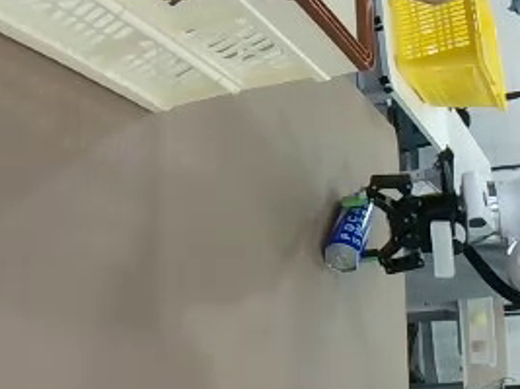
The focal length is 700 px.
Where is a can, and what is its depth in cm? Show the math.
Location: (345, 244)
Endpoints: (338, 268), (361, 200)
Apparent span = √((361 - 338)² + (268 - 200)²) = 72 px
True span ≈ 10.3 cm
Distance = focal length × true span / apparent span = 700 × 10.3 / 72 = 100.1 cm
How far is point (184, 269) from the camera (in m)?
0.650
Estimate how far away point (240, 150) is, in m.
0.772
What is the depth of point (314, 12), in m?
0.444
